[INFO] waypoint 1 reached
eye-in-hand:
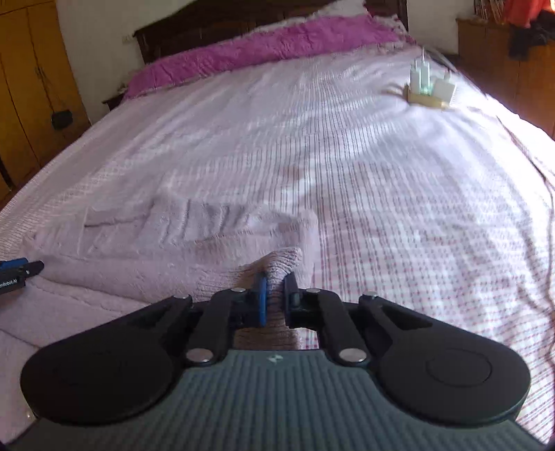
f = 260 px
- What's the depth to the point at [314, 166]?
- 303 mm
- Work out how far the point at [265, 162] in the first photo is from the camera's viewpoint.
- 333 mm
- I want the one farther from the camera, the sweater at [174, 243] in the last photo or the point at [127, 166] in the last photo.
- the point at [127, 166] in the last photo
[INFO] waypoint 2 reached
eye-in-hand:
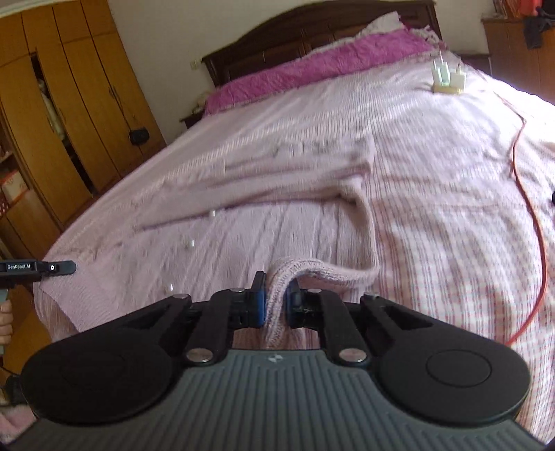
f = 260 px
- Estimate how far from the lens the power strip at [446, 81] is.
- 629 mm
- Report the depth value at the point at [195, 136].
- 1215 mm
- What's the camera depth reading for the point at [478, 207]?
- 208 mm
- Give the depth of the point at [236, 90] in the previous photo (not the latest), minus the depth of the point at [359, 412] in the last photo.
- 719 mm
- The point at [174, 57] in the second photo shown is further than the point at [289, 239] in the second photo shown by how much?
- 1849 mm
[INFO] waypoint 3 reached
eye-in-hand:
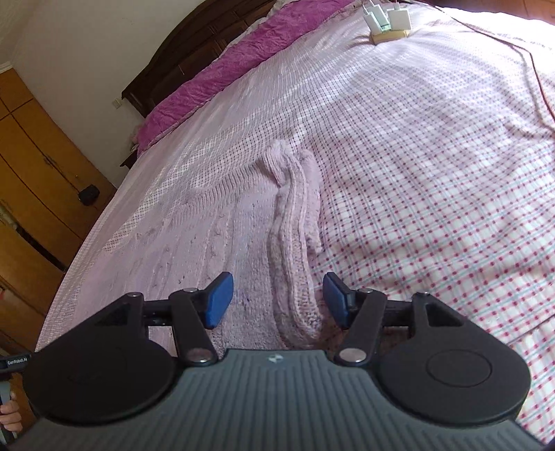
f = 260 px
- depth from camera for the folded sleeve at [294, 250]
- 180 mm
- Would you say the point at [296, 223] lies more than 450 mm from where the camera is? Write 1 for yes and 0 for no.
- 0
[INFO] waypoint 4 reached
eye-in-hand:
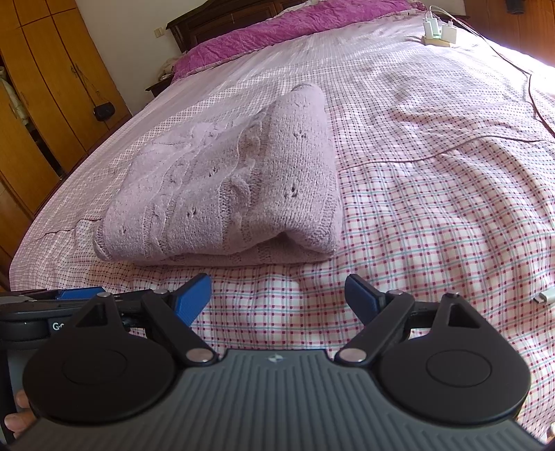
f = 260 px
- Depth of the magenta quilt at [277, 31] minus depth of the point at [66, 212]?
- 807 mm
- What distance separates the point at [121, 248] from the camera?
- 194 mm
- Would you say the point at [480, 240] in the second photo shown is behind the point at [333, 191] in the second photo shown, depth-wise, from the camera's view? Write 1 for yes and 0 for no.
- 0
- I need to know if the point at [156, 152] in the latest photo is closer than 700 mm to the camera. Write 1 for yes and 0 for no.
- 1
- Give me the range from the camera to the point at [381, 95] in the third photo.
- 264 mm
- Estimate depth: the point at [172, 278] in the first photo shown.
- 204 mm
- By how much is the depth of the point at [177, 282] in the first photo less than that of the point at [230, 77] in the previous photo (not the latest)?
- 1056 mm
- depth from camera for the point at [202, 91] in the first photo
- 858 mm
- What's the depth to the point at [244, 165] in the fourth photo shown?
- 198 mm
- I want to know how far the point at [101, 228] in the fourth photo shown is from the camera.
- 196 mm
